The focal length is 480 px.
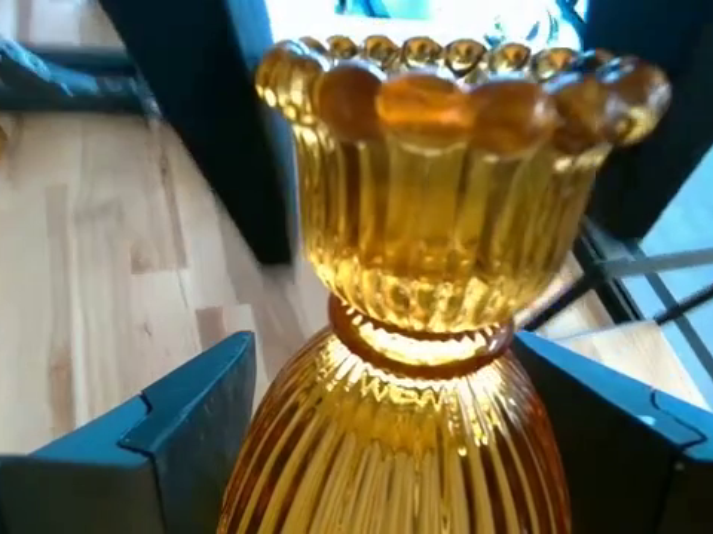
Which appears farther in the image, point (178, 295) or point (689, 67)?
point (178, 295)

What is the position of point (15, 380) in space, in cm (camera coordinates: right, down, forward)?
(-22.8, 7.6, 31.2)

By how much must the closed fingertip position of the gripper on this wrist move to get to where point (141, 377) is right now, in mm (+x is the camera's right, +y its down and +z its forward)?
(-160, 60, 227)

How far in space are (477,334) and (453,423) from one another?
0.048ft

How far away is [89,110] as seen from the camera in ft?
1.434

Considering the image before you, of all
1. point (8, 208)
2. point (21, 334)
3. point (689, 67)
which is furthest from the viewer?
point (8, 208)

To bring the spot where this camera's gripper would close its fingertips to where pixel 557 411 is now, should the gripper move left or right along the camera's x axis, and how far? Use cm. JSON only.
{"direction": "right", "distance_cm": 2.7}

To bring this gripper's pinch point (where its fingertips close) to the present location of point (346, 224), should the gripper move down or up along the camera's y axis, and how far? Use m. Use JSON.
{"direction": "up", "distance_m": 0.025}

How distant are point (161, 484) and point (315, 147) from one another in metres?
0.047

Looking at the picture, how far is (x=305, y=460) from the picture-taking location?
3.02 inches

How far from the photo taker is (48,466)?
0.131 feet

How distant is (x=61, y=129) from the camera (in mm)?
421

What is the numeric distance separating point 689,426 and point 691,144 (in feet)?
0.128

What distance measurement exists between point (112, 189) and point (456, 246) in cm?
41.3

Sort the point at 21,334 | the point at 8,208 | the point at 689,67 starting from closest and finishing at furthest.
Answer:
the point at 689,67
the point at 21,334
the point at 8,208

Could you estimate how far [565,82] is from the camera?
56mm

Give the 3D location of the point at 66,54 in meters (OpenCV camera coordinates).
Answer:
(-0.258, -0.189, 0.417)

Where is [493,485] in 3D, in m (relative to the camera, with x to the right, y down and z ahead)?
(0.021, 0.033, 0.073)

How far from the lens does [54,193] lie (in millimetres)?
389

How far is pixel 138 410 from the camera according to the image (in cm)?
6.7

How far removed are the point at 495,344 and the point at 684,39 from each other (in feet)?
0.163

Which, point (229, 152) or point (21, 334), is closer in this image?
point (229, 152)

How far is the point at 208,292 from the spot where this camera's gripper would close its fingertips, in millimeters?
302

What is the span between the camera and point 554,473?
0.078 metres

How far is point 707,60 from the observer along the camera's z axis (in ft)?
0.209

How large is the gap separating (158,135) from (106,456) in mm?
447

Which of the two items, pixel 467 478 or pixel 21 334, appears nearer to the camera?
pixel 467 478
